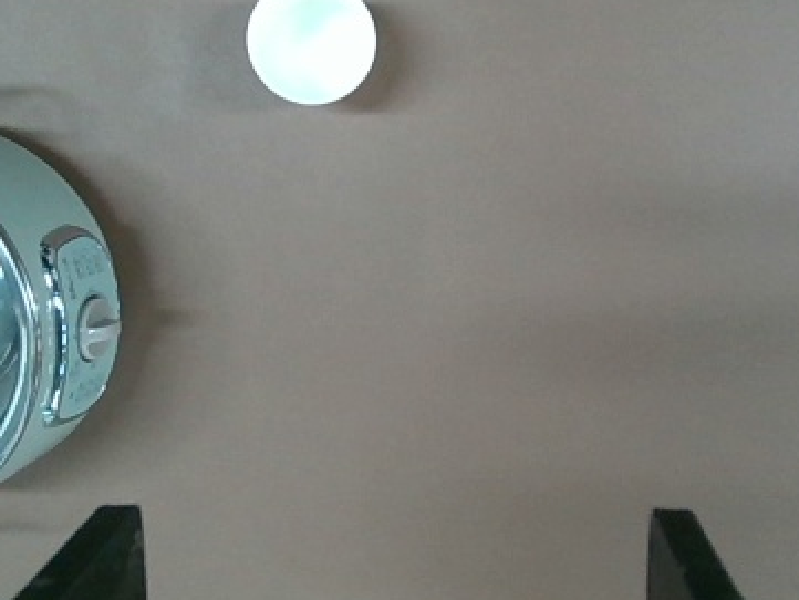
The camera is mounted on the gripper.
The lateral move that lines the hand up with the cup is 7.3 centimetres left.
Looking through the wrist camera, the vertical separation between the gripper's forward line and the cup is 14.8 centimetres up.
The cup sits 53.1 centimetres from the camera.
